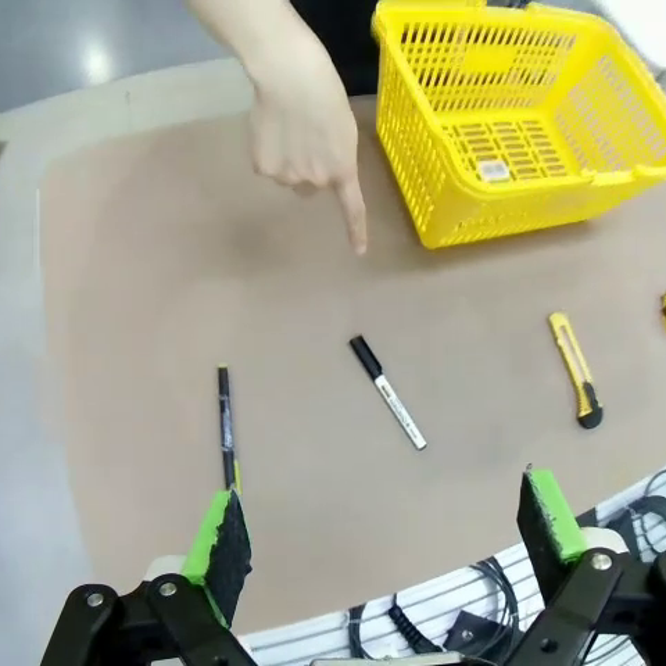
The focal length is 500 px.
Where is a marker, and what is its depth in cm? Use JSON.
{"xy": [371, 364], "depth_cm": 52.1}
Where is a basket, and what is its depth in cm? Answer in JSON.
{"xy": [525, 121], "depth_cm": 66.1}
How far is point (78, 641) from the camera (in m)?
0.079
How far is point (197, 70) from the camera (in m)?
1.638
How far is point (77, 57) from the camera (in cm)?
160.9
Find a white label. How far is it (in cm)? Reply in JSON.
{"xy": [494, 169], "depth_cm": 62.3}
